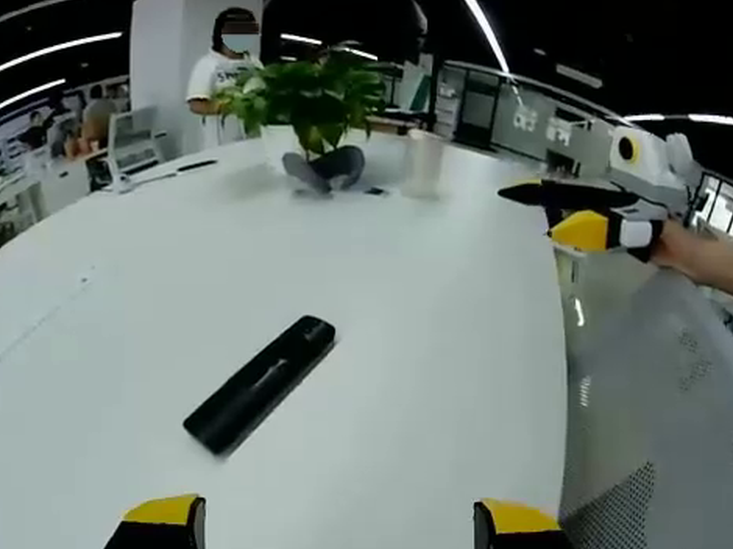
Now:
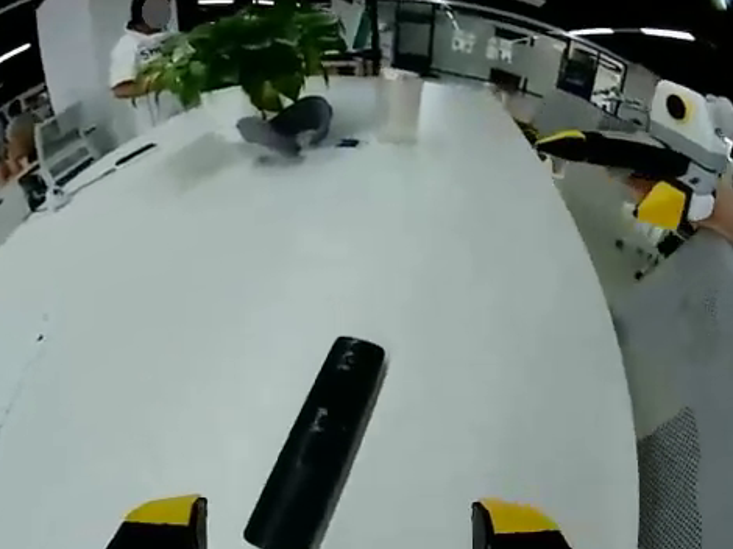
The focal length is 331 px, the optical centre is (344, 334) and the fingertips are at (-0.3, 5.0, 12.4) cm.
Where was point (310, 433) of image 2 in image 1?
[265, 372]
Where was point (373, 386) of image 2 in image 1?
[319, 353]
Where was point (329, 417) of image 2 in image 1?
[286, 366]
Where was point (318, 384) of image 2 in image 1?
[282, 340]
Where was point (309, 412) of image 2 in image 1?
[271, 359]
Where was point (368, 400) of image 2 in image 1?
[312, 361]
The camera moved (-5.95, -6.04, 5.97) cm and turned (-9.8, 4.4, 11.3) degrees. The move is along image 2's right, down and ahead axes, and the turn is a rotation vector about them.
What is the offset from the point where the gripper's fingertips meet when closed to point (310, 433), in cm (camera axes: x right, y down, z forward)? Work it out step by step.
Match in image 1: (265, 372)
Lens distortion: small
Without the rotation = (265, 372) rotated by (9.8, -4.4, -11.3) degrees = (242, 333)
Disparity in y = 333 - 433 = -100 px
Pixels from centre = 333 - 334 = -1 px
Depth = (focal length · move down - pixels from centre · move ahead) / disparity = (331 · (-6.04) - (-1) · 5.97) / (-100) = (-1999.24 - (-5.97)) / (-100) = -1993.27 / (-100) = 19.9 cm
Right of the camera ≈ -2.1 cm
Down from the camera ≈ 6.2 cm
Offset = (right, down, depth) - fingertips = (-2.1, 6.2, 19.9) - (-0.3, 5.0, 12.4) = (-1.8, 1.2, 7.5) cm
Would closing now pinch that exact spot? no
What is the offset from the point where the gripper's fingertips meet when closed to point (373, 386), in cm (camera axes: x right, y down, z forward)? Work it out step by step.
Match in image 1: (319, 353)
Lens distortion: small
Without the rotation = (319, 353) rotated by (9.8, -4.4, -11.3) degrees = (292, 304)
Disparity in y = 304 - 386 = -82 px
Pixels from centre = 304 - 334 = -30 px
Depth = (focal length · move down - pixels from centre · move ahead) / disparity = (331 · (-6.04) - (-30) · 5.97) / (-82) = (-1999.24 - (-179.1)) / (-82) = -1820.14 / (-82) = 22.2 cm
Right of the camera = (x - centre x) · depth / focal length = (373 - 344) · 22.2 / 331 = 1.9 cm
Down from the camera = (y - centre y) · depth / focal length = (386 - 334) · 22.2 / 331 = 3.5 cm
Offset = (right, down, depth) - fingertips = (1.9, 3.5, 22.2) - (-0.3, 5.0, 12.4) = (2.2, -1.5, 9.8) cm
Would closing now pinch that exact spot? no
